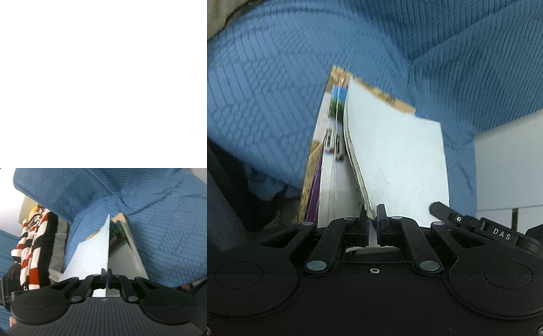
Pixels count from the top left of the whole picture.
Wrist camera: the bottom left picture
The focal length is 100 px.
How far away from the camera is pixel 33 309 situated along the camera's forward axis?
1.48 inches

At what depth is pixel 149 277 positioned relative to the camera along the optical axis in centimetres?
19.1

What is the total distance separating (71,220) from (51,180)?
0.280 metres

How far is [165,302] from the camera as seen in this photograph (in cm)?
4.6

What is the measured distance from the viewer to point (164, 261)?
0.181m

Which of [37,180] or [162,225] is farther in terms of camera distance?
[37,180]

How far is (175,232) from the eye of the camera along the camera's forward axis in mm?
179

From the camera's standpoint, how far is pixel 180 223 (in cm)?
17.2

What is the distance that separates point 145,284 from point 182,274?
0.452ft

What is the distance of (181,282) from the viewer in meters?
0.140

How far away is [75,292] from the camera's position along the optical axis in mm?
62

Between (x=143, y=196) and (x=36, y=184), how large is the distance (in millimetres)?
489

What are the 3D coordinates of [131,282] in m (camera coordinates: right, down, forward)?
(0.024, 0.031, 0.084)

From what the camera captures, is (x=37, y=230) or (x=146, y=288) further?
(x=37, y=230)

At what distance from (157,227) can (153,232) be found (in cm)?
1.5

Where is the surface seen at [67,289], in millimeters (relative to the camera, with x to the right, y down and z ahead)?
(-29, 31, 66)
